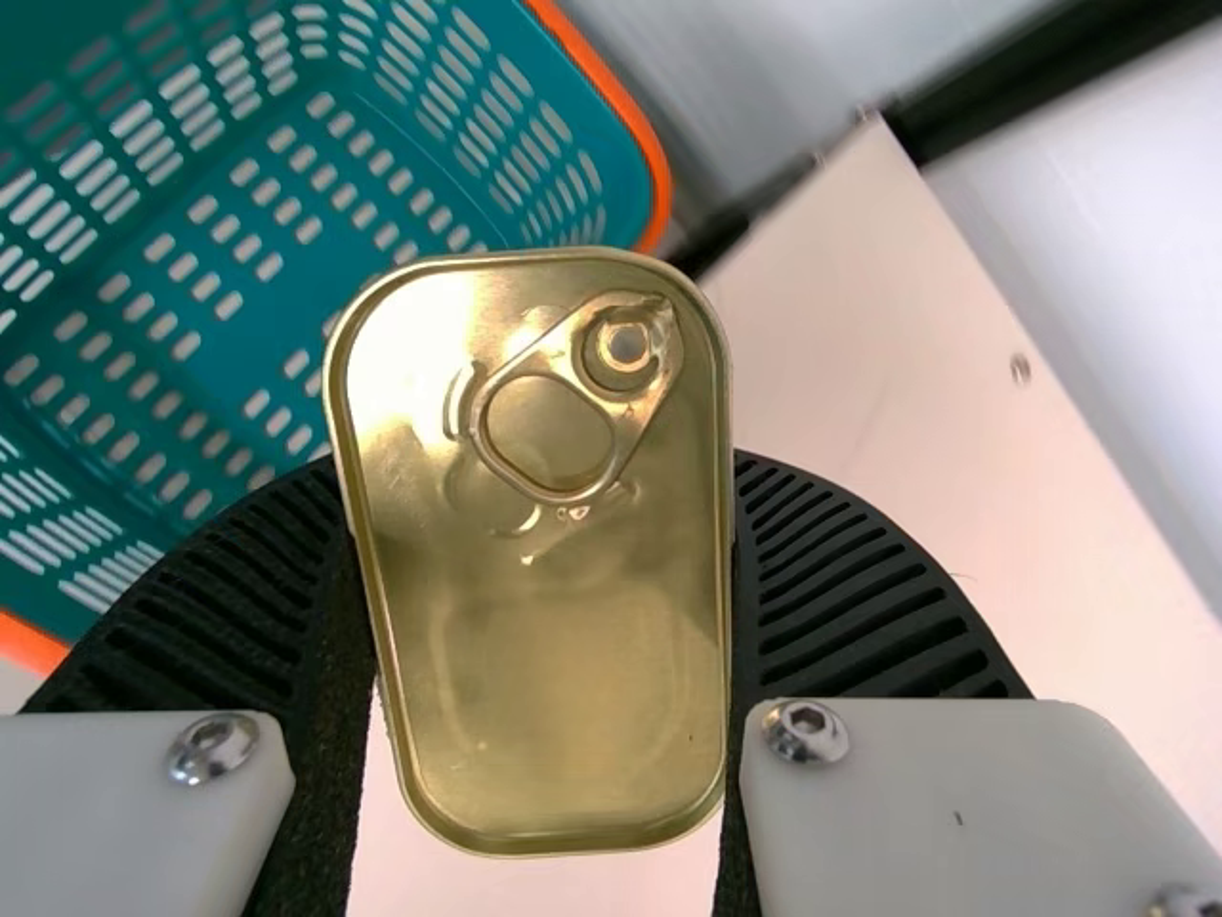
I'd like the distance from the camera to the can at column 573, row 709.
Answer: Approximately 110 millimeters.
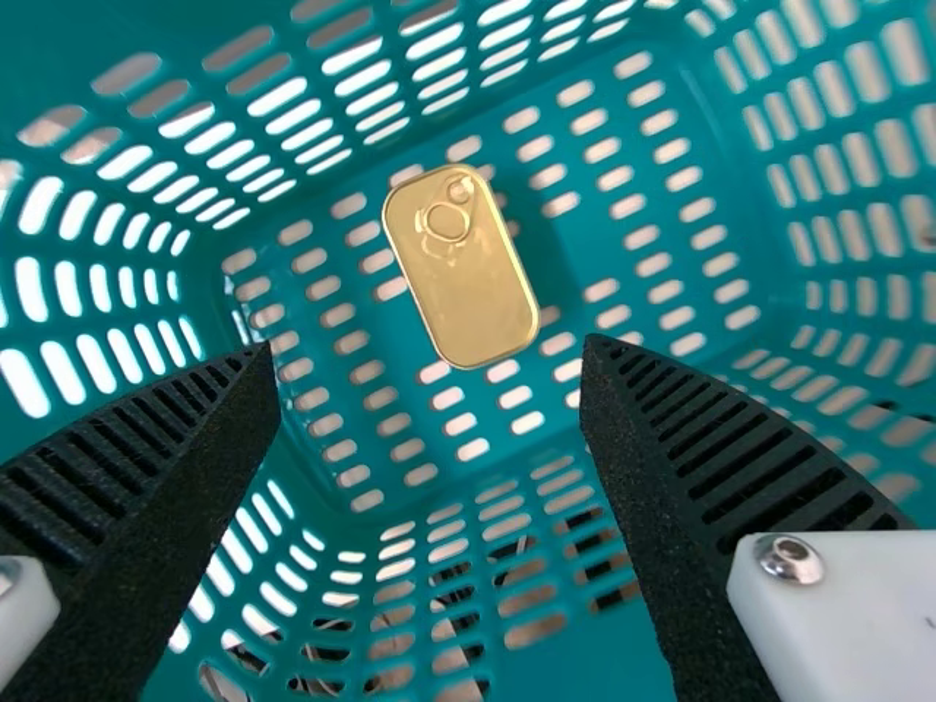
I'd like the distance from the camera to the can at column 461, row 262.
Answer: Approximately 289 millimeters.
